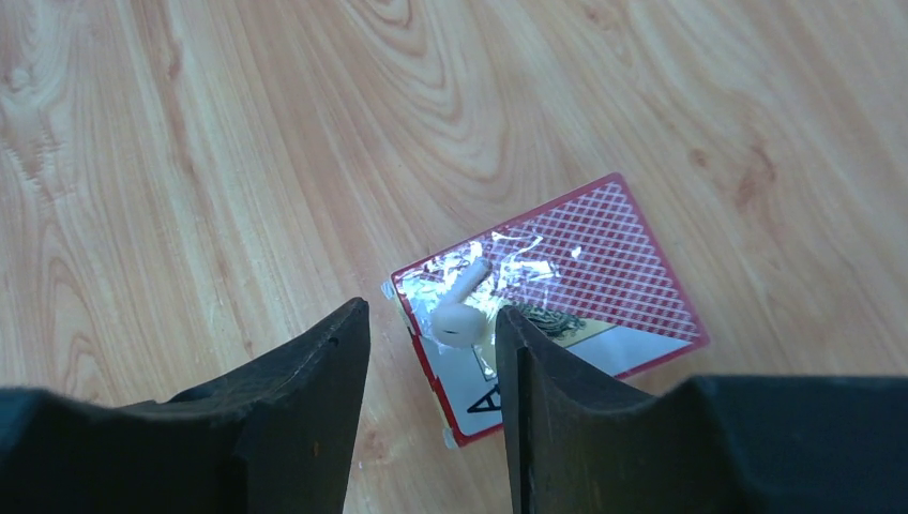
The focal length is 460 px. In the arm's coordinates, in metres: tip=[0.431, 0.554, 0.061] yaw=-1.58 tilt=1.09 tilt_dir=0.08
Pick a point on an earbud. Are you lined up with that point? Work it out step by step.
Earbud: pixel (458, 320)
Where the gripper would land if lowered straight down: (439, 313)
Gap right in the image ≈ 0.007 m
Gap up in the image ≈ -0.003 m
Image right, in the arm's axes = (cos(yaw), sin(yaw)) = (cos(-1.58), sin(-1.58)) = (-0.009, -1.000)
Image up, in the arm's axes = (-sin(yaw), cos(yaw)) = (1.000, -0.009)
Move = gap right × image right + gap up × image up = 0.007 × (-0.009, -1.000) + (-0.003) × (1.000, -0.009) = (-0.003, -0.007) m
Target = tip + move = (0.431, 0.554) + (-0.003, -0.007) = (0.428, 0.547) m
Distance to move = √((-0.003)² + (-0.007)²) = 0.008 m
Lined up (within 0.02 m)? 0.008 < 0.02, so yes
